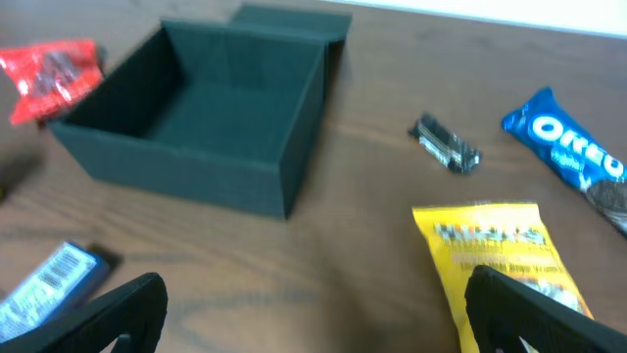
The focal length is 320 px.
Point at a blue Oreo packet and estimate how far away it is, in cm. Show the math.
Pixel: (543, 126)
Edges: (523, 105), (597, 181)
Apparent size = √((597 - 523)² + (181 - 105)²) = 106 px
Physical size ≈ 10.4 cm
Distance from the camera = focal length · physical size / apparent size = 320 · 10.4 / 106 = 31.4 cm
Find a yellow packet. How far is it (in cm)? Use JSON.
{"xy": [493, 234], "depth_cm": 26.2}
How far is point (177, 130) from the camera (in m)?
0.36
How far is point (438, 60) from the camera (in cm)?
46.2
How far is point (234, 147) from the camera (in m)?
0.34
